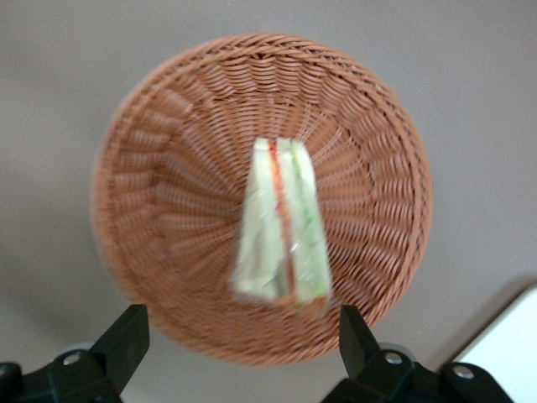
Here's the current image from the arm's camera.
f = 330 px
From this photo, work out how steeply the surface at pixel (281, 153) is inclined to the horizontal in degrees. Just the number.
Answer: 55
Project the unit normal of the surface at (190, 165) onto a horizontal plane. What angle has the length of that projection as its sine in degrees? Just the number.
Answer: 2
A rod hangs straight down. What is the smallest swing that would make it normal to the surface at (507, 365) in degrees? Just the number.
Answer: 0
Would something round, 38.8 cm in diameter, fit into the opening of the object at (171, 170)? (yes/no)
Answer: no
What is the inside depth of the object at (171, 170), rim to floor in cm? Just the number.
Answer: 4.4
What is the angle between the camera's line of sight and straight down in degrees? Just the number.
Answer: 11
